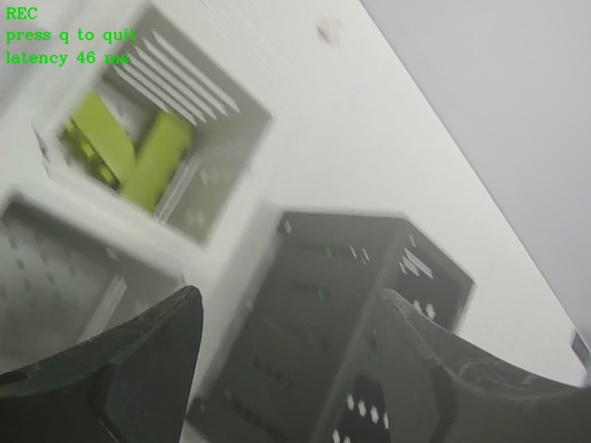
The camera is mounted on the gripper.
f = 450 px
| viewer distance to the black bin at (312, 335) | 12in. |
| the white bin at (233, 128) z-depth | 10in. |
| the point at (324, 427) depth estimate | 10in. |
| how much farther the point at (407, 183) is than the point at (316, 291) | 7in. |
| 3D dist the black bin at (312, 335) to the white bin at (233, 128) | 5in. |
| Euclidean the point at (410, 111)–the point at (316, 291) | 10in. |
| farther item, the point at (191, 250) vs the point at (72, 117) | The point at (72, 117). |
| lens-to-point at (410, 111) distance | 19in. |
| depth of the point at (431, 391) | 3in. |
